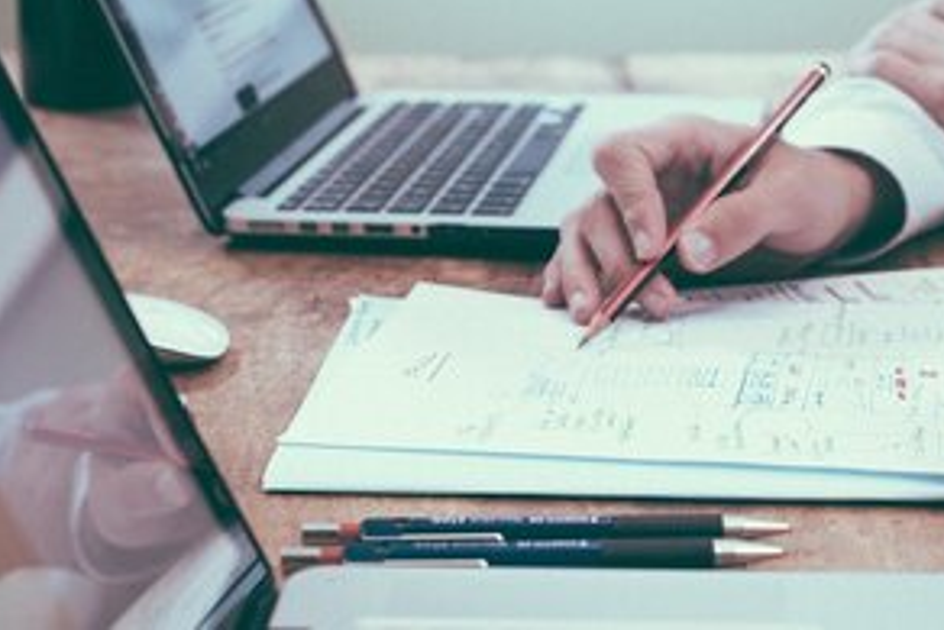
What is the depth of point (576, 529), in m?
0.620
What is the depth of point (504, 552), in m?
0.599
